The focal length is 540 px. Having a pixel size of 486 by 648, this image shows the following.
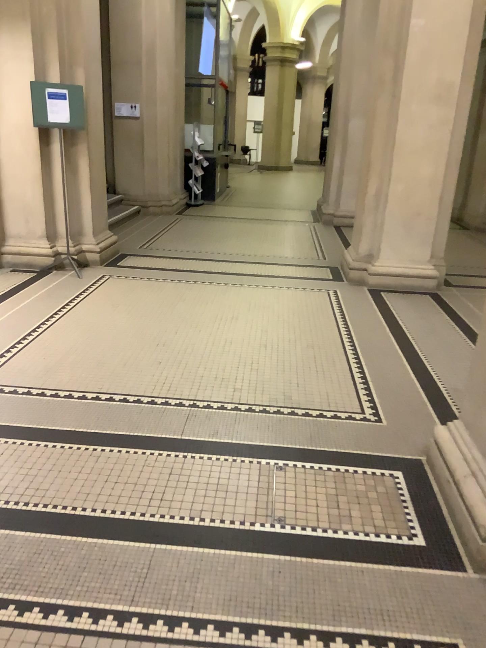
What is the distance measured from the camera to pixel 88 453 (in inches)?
99.5

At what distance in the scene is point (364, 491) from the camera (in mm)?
2352

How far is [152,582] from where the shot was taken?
1.82 meters

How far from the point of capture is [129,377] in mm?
3307

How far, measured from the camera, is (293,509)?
2.22 meters

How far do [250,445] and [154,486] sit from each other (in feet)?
1.82

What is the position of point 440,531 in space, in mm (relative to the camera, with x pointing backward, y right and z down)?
(-2121, 785, 849)

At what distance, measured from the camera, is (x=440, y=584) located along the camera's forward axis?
1860 mm

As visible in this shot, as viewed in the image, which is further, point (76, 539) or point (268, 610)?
point (76, 539)

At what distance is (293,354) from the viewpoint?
375 centimetres

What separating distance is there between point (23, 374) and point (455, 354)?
296cm

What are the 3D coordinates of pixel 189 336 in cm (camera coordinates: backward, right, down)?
(-397, -39, 15)

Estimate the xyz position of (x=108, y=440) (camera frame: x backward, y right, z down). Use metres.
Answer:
(-2.64, -0.66, 0.61)

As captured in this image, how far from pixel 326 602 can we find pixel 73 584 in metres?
0.85

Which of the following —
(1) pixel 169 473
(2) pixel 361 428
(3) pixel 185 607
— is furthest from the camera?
(2) pixel 361 428

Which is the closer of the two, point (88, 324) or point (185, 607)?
point (185, 607)

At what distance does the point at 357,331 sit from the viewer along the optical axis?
4207 millimetres

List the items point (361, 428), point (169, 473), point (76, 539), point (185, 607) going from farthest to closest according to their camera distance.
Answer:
point (361, 428), point (169, 473), point (76, 539), point (185, 607)

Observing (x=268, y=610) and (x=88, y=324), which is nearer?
(x=268, y=610)

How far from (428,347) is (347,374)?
923 millimetres

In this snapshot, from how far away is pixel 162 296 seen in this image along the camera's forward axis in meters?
4.83

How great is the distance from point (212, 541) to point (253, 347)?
1.94m

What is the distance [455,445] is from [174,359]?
1.87 metres
